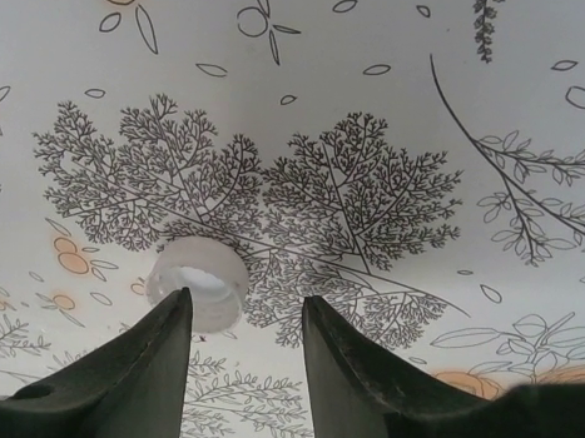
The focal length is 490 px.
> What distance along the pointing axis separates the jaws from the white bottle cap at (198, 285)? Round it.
Approximately 0.01 m.
